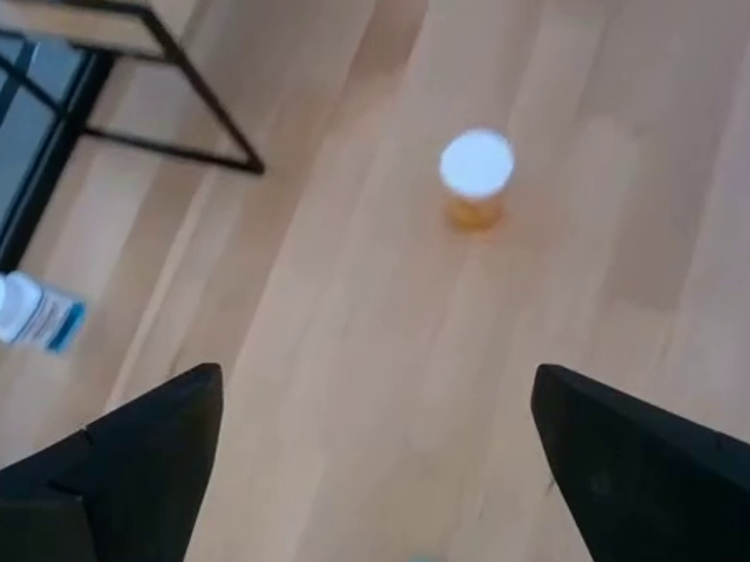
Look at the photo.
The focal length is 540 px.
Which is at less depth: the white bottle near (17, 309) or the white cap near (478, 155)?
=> white cap
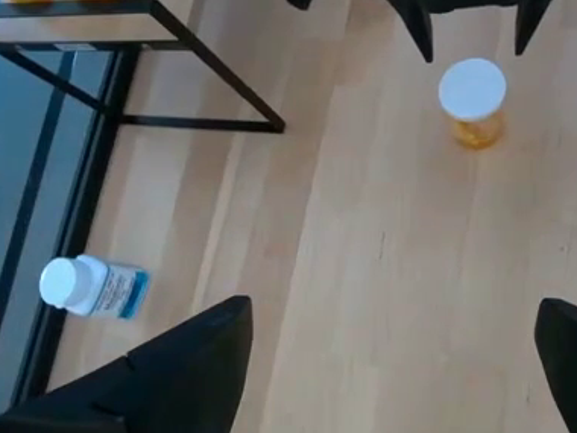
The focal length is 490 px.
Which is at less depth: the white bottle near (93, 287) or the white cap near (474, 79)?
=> white cap
